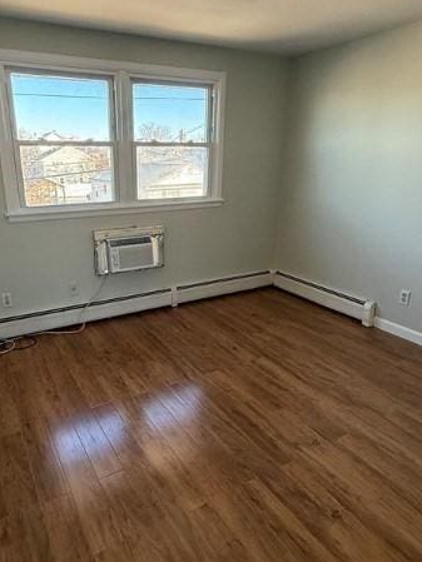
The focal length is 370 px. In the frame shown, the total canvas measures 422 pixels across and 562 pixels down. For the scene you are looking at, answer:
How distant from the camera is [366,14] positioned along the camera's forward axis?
2.83m

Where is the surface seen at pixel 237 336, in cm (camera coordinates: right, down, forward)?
(20, 49, 331)

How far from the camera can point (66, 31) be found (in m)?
2.74

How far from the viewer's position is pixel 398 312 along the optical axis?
3.46 m

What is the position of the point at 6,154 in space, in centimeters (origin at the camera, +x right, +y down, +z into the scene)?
(-158, -97, 268)

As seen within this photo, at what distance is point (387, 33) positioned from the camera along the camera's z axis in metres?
3.21

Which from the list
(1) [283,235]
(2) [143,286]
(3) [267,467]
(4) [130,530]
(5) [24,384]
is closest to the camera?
(4) [130,530]

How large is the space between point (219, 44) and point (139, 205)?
1614mm

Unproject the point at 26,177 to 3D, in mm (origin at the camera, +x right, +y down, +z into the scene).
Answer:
(-1504, -838, 2836)

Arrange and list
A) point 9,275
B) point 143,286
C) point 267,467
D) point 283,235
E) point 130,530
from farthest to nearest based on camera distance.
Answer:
1. point 283,235
2. point 143,286
3. point 9,275
4. point 267,467
5. point 130,530

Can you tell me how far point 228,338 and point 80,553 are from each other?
2.06 meters

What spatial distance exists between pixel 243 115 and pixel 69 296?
252cm

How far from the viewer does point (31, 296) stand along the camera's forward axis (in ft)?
9.96

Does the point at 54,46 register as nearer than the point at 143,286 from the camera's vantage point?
Yes

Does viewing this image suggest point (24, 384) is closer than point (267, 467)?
No

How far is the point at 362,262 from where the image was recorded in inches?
145

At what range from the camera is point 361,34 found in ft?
10.9

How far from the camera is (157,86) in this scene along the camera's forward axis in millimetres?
3322

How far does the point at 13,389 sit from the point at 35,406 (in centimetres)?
26

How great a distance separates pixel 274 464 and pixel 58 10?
10.3ft

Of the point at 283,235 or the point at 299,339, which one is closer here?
the point at 299,339

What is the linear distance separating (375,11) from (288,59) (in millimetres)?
1379

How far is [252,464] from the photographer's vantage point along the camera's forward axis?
191 centimetres
